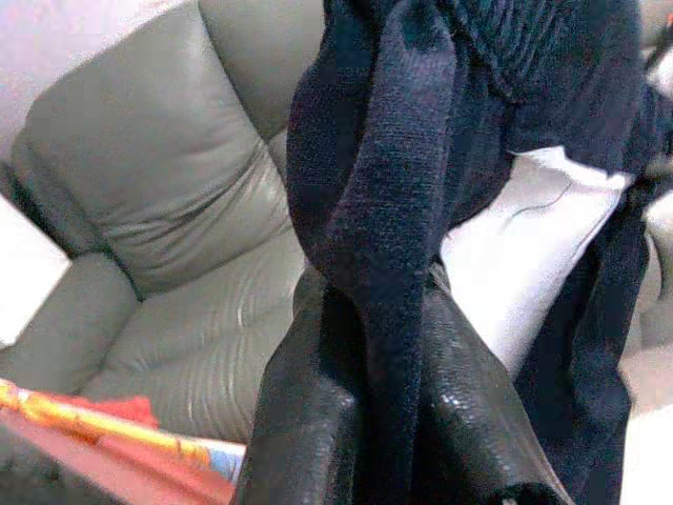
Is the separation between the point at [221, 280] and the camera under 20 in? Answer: no
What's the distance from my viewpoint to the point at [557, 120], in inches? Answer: 4.2 in
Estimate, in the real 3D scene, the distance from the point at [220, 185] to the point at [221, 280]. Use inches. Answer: 8.8 in
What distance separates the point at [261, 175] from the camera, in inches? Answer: 40.9 in
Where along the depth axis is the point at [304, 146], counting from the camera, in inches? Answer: 2.8 in
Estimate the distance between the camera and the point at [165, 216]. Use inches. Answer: 39.2 in
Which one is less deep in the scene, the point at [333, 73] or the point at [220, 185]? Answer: the point at [333, 73]
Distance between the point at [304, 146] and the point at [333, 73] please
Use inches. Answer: 0.5 in
